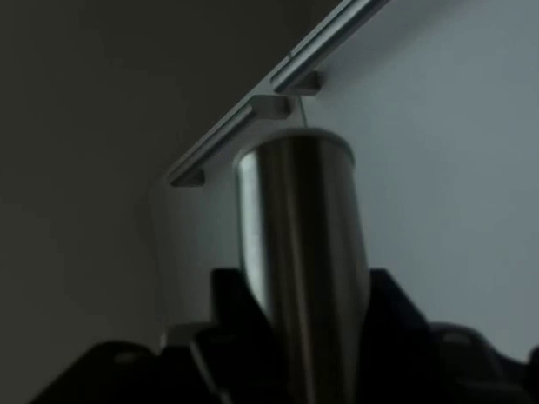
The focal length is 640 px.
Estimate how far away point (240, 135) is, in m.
0.568
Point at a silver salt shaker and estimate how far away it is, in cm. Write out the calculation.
Pixel: (305, 230)
Edges: (253, 296), (369, 279)
Span in pixels = √((369 - 253)² + (296 - 279)²) = 117 px
Actual span ≈ 2.6 cm
Depth = focal length · actual span / span in pixels = 640 · 2.6 / 117 = 14.2 cm
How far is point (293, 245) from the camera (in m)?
0.140
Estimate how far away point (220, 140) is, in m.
0.565
